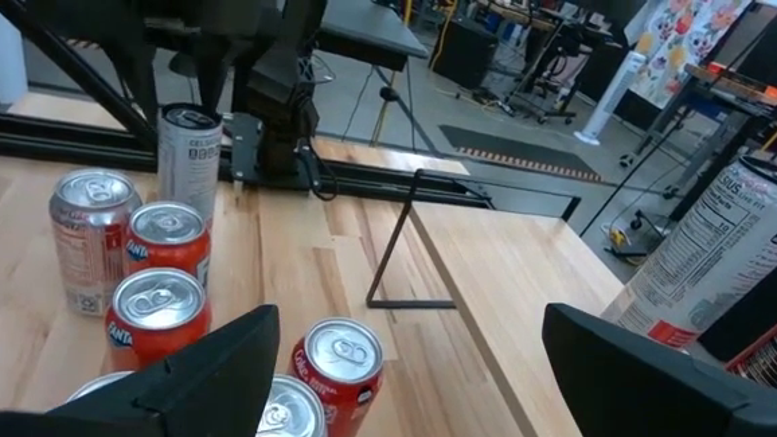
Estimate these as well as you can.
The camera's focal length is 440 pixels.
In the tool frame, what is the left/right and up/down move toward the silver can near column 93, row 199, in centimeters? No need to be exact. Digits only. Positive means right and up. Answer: (-23, -3)
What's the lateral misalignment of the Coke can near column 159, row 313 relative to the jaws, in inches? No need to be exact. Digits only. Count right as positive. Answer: -6
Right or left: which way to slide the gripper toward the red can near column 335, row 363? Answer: left
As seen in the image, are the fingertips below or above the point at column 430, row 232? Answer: below
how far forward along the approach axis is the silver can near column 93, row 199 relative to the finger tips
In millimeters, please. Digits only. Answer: 224
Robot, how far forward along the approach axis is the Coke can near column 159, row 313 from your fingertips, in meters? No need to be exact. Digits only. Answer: 0.15
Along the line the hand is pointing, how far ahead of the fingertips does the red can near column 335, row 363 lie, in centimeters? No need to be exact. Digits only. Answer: 14
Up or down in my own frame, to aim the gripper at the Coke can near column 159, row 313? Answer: down
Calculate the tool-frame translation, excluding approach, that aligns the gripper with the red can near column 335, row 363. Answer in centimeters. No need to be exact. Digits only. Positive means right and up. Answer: (-4, -12)
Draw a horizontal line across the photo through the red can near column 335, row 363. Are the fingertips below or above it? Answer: above
